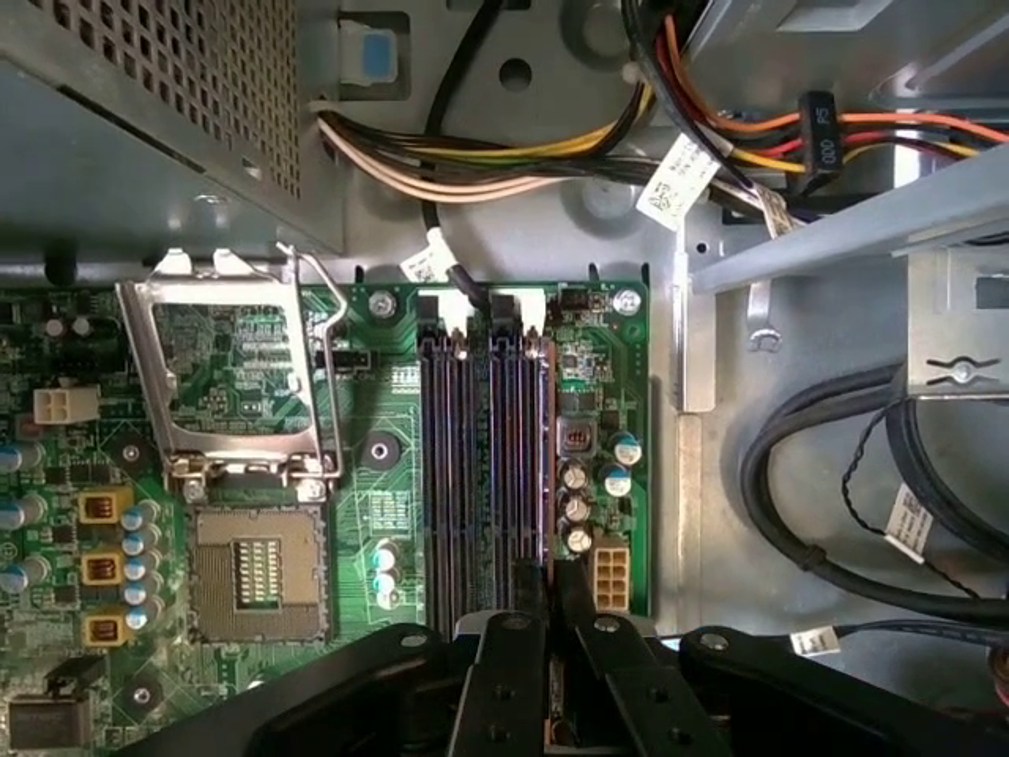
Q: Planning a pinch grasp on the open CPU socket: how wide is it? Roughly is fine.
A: Approximately 40 mm.
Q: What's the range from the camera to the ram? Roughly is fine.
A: Approximately 178 mm.
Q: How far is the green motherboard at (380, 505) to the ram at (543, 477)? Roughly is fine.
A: Approximately 50 mm.
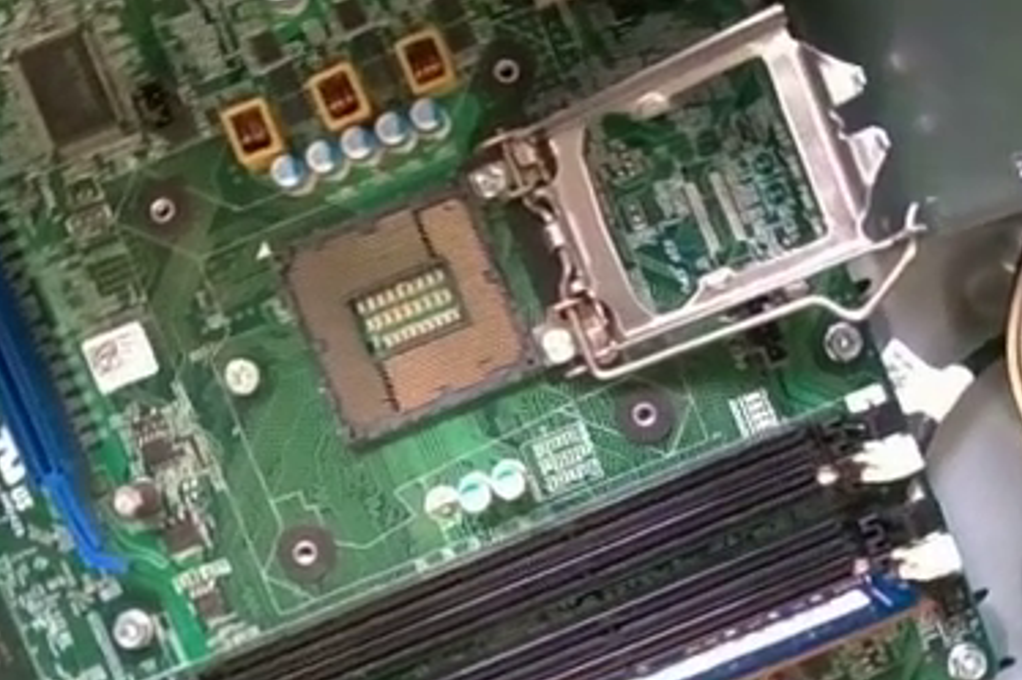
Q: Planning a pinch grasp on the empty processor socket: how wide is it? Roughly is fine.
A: Approximately 39 mm.
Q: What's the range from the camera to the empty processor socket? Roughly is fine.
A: Approximately 218 mm.
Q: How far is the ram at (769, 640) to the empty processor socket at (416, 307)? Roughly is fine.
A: Approximately 94 mm.
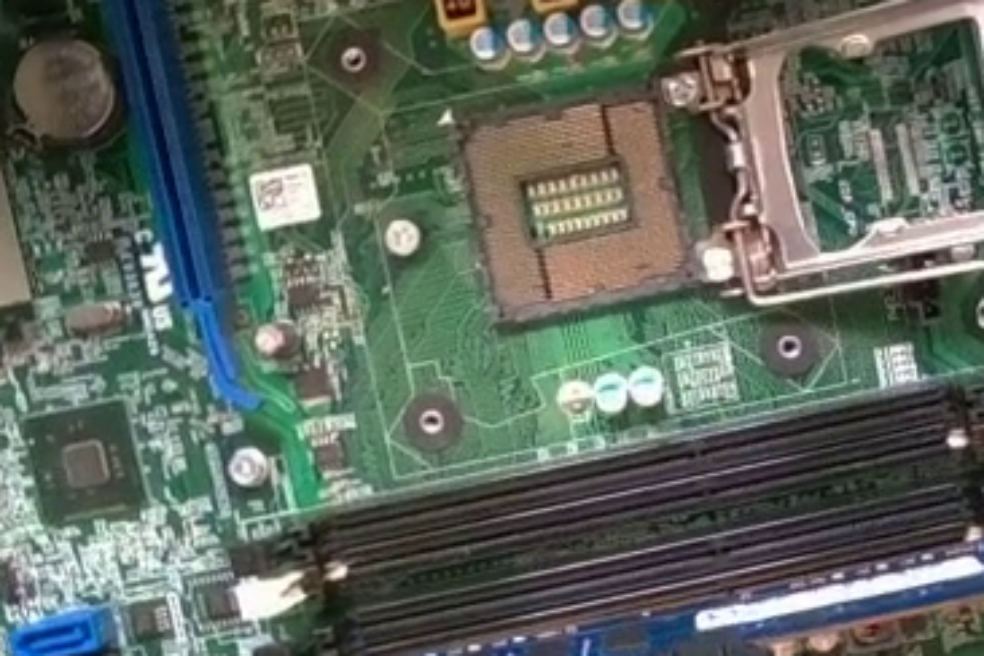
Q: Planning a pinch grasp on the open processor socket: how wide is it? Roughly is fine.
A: Approximately 39 mm.
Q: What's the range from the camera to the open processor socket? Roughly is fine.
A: Approximately 215 mm.
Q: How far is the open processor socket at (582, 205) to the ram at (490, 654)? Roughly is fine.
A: Approximately 90 mm.
